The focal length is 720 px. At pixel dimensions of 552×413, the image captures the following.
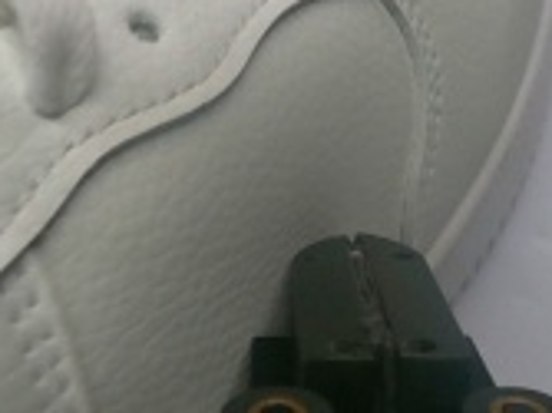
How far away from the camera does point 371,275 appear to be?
9.7 centimetres

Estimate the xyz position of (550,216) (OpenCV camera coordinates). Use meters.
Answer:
(0.062, 0.002, 0.161)

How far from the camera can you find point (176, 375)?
8.8 cm

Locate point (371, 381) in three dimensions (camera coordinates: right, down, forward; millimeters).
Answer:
(10, 19, 76)

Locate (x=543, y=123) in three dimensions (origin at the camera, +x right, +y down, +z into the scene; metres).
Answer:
(0.064, -0.020, 0.172)

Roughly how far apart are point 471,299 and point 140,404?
0.091m

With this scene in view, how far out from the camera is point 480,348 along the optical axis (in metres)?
0.149

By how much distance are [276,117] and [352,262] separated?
0.023m

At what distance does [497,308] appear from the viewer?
152 mm

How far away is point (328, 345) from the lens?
7.9cm

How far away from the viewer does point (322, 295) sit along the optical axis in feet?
0.297

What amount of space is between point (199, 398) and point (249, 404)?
0.021m

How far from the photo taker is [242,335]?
9.5 cm

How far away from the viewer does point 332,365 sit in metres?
0.076

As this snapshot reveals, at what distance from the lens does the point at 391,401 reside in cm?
7.6

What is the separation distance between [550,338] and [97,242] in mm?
105
